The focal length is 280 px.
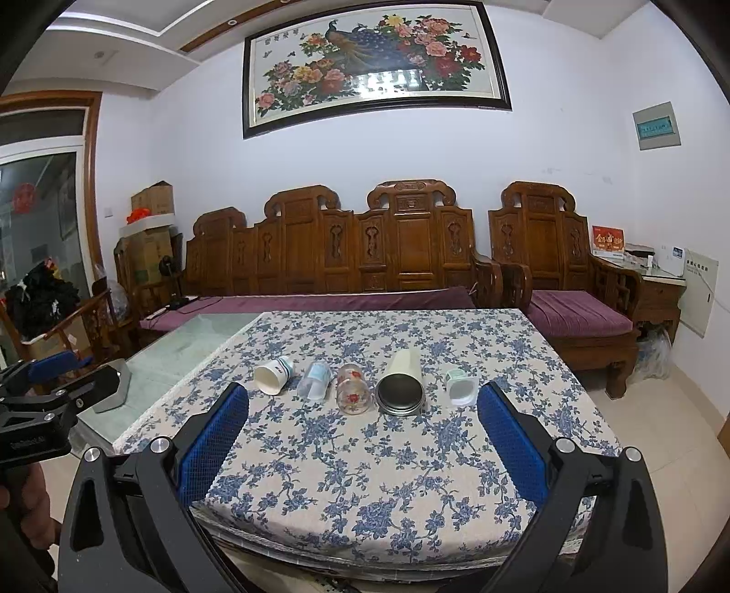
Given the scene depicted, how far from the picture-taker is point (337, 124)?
1514mm

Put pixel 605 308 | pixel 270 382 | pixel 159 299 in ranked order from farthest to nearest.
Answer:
pixel 159 299 > pixel 605 308 > pixel 270 382

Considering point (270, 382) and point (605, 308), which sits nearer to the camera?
point (270, 382)

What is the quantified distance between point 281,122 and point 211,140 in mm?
646

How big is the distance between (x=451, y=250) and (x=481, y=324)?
2.688ft

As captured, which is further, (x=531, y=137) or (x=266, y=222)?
(x=266, y=222)

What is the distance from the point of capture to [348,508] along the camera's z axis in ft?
1.017

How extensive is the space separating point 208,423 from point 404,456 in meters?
0.389

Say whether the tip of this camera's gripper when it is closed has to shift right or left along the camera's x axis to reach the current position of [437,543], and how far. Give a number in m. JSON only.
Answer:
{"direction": "right", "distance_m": 0.090}

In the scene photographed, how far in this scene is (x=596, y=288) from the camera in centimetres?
125.0

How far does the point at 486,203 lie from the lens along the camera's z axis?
1491 millimetres

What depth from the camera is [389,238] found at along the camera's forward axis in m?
1.617

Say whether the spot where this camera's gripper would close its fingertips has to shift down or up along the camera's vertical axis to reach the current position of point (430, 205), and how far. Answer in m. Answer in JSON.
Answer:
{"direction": "up", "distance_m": 0.633}

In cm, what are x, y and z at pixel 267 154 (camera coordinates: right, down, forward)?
(-66.0, -105.2, 165.6)

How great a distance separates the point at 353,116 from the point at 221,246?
130.3cm

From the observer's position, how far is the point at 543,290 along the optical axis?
54.04 inches

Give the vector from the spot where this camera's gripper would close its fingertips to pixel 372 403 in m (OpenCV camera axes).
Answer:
(0.018, 0.153, 0.405)

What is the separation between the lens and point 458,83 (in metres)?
1.261

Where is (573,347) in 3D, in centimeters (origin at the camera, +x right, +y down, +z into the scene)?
(88.1, 16.9, 93.0)

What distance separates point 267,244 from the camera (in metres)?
1.787

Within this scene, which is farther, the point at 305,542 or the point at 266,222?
the point at 266,222

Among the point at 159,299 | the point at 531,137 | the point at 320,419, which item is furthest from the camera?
the point at 159,299

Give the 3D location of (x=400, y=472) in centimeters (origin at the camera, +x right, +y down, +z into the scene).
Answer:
(5.5, 24.8, 36.8)

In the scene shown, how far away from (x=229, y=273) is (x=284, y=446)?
5.691ft

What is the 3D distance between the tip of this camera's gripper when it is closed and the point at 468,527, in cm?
30.6

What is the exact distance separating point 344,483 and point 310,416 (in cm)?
17.9

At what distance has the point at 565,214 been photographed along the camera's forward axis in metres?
1.341
